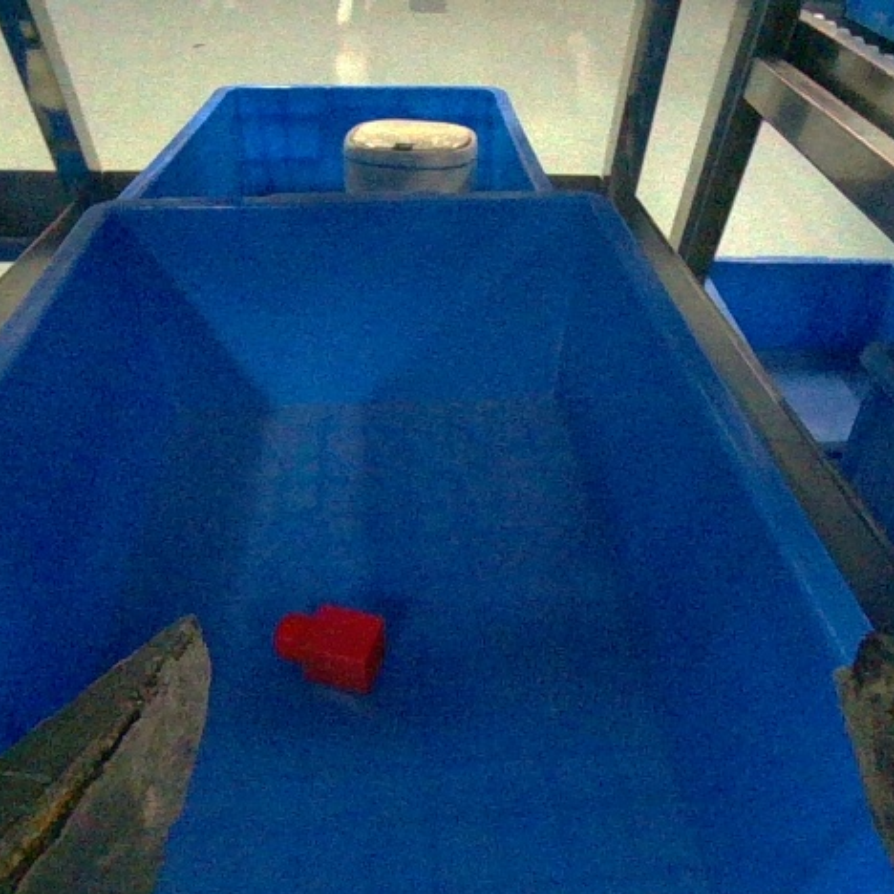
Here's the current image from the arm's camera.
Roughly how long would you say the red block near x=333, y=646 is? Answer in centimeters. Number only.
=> 6.2
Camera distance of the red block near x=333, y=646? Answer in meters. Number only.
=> 0.408
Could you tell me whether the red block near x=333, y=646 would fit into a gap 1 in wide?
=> no
